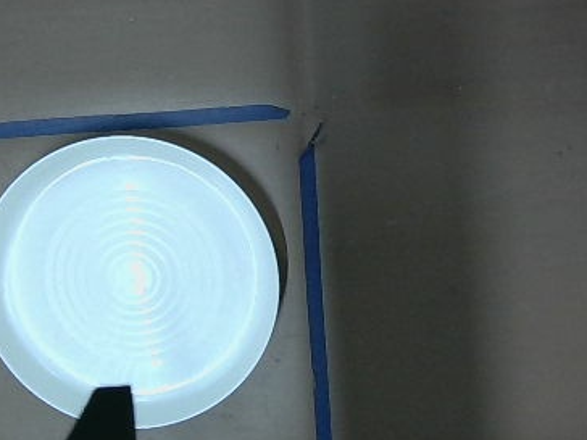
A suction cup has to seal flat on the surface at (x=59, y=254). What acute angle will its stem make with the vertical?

about 3°

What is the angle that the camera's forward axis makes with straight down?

about 14°

